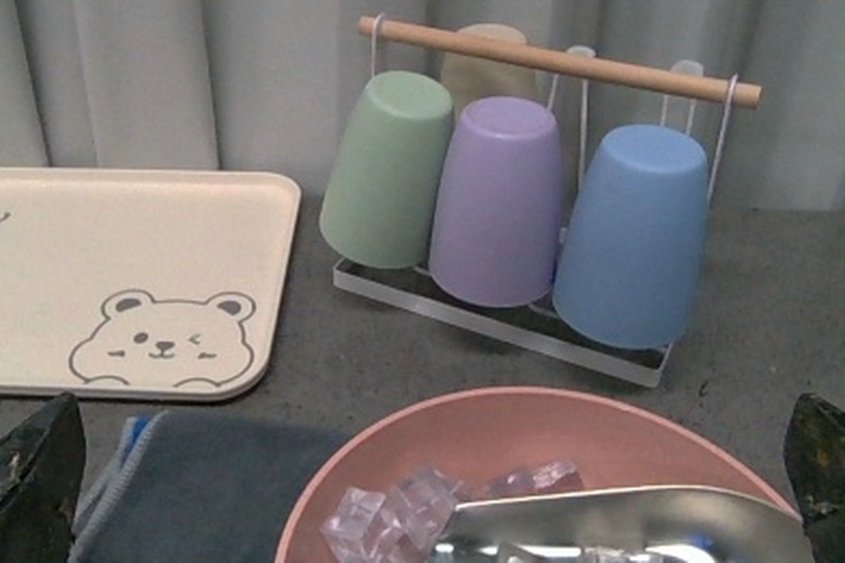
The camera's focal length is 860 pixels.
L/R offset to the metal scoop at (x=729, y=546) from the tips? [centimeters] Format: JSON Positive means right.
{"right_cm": 12.7}
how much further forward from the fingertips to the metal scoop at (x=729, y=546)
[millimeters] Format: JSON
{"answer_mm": 129}
